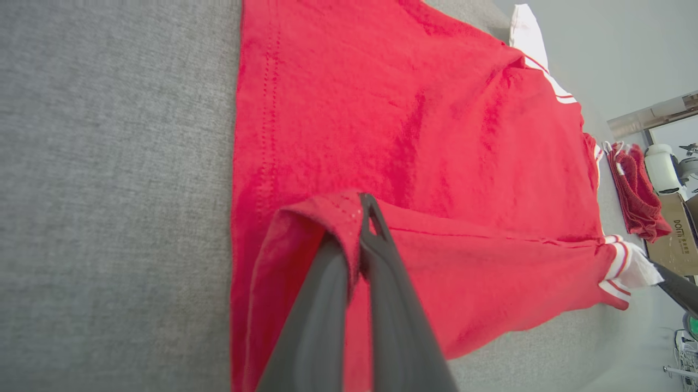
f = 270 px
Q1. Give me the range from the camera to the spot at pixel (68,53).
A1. Around 8.9 cm.

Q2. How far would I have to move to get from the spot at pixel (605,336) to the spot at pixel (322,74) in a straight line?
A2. Around 44.2 cm.

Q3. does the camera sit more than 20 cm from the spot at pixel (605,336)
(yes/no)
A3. Yes.

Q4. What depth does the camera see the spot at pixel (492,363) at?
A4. Around 18.0 cm.

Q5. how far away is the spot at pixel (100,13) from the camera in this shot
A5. Around 9.6 cm.

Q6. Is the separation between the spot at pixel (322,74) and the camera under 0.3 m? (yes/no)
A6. Yes.

